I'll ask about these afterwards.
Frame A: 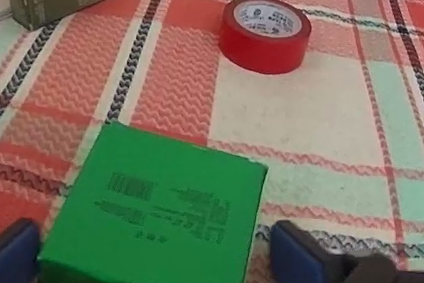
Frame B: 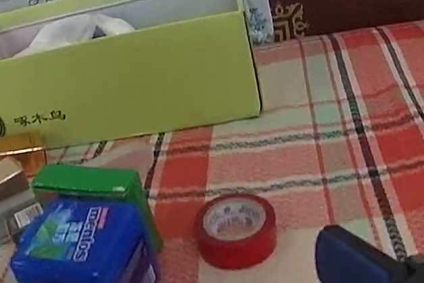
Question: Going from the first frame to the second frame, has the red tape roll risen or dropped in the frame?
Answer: dropped

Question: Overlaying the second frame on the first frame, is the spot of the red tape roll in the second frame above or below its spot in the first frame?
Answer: below

